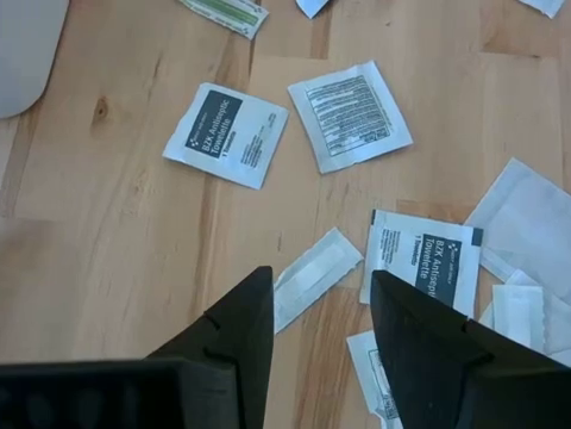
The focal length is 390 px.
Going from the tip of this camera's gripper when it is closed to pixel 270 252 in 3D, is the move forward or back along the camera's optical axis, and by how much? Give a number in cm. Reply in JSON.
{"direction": "forward", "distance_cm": 9.0}

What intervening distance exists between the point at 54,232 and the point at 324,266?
146 millimetres

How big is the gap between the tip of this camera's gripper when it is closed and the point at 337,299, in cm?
8.7

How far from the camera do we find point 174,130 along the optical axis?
217 millimetres

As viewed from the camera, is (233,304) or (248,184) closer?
(233,304)

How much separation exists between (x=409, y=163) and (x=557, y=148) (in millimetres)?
80

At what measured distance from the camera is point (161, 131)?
21.8 centimetres

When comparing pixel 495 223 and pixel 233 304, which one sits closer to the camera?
pixel 233 304

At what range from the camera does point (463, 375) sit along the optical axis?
59mm

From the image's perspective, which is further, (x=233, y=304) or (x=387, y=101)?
(x=387, y=101)

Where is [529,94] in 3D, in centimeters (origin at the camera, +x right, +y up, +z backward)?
(13.6, 6.7, -21.1)

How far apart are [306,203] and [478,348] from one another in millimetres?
146

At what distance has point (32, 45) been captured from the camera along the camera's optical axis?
212 millimetres

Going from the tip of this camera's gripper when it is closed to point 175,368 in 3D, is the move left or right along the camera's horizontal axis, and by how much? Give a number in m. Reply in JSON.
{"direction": "left", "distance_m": 0.022}

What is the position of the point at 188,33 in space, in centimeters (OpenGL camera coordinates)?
(-5.8, 10.8, -23.1)

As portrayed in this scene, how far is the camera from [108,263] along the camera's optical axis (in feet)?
0.665

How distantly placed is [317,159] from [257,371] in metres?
0.145

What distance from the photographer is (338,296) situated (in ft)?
0.632

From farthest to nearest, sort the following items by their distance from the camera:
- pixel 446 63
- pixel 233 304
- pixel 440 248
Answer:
1. pixel 446 63
2. pixel 440 248
3. pixel 233 304

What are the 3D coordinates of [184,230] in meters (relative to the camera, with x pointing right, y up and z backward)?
(-0.053, -0.009, -0.204)

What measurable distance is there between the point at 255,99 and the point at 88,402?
0.652ft

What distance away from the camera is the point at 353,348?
0.186 m

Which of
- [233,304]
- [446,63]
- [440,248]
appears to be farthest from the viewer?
[446,63]

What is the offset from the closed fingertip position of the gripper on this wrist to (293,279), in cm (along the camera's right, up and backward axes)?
(-0.8, -1.3, -8.6)

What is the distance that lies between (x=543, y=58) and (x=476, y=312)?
0.489ft

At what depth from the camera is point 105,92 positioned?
22.5 centimetres

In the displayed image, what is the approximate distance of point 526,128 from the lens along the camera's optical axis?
0.680 ft
